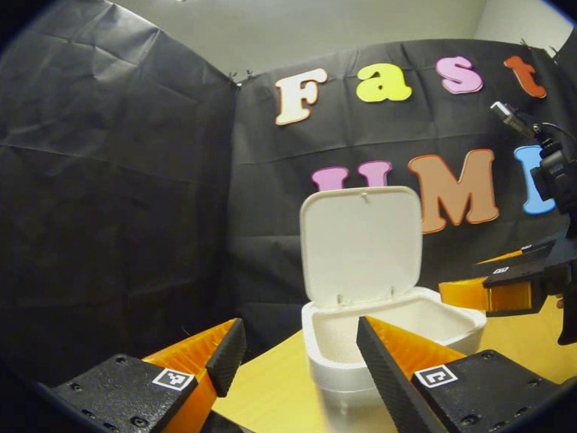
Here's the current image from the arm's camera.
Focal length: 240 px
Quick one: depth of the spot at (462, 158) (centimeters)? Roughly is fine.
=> 64
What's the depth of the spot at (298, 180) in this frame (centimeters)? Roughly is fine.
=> 94
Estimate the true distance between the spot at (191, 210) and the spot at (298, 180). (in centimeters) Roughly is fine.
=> 44
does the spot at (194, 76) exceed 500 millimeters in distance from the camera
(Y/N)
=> Y
